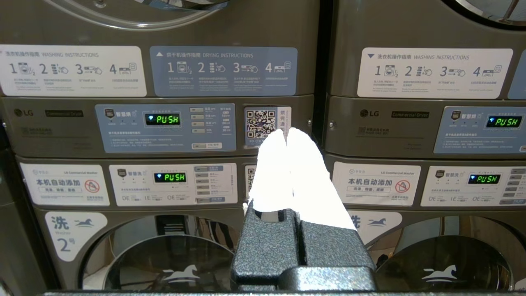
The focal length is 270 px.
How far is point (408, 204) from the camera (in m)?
0.638
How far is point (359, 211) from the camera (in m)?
0.648
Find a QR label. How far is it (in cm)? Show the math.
Position in the image: (260, 117)
Endpoints: (246, 124), (275, 124)
Apparent size = 275 - 246 = 29 px
Actual size ≈ 6.3 cm
Depth = focal length * actual size / apparent size = 270 * 6.3 / 29 = 58.7 cm
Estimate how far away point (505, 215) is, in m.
0.658
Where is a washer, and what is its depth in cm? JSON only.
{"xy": [437, 48], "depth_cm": 51.1}
